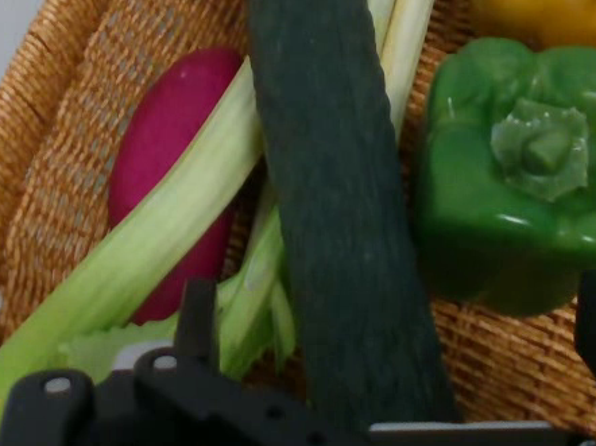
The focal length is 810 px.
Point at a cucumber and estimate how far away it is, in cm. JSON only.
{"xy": [375, 369], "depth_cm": 19.5}
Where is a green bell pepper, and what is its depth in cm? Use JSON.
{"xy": [540, 158], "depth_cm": 21.1}
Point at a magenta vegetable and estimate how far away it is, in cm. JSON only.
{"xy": [177, 104], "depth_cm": 28.0}
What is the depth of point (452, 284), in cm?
24.4
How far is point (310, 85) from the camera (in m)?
0.231
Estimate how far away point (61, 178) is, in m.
0.296
